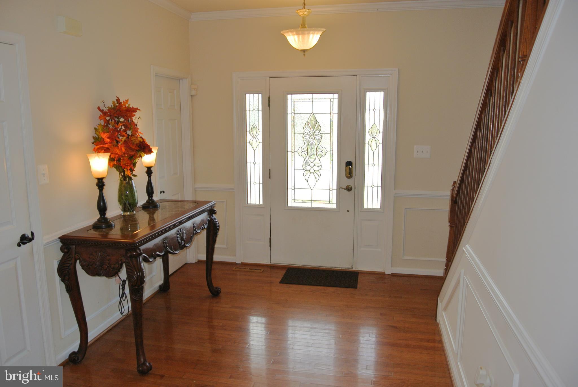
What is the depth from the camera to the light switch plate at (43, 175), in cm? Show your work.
Opposite edges: (42, 164), (44, 184)
True size across the line of sight ≈ 12.3 cm
Apparent size = √((44 − 42)² + (184 − 164)²) = 20 px
Focal length ≈ 430 px
Depth = focal length × true size / apparent size = 430 × 12.3 / 20 = 264.4 cm
